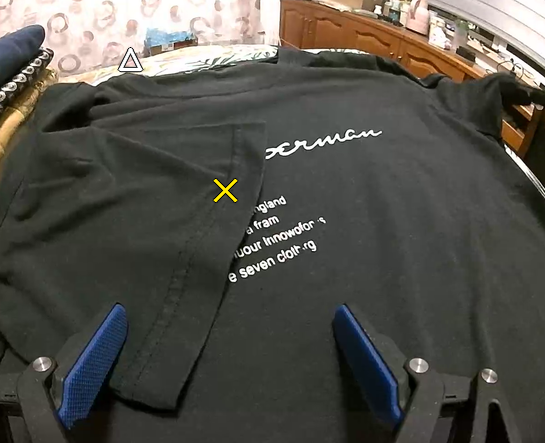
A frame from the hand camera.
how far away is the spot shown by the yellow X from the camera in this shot 6.1 inches.
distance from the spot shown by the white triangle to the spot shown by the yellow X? 73.8 inches.
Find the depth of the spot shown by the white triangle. 57.4 inches.
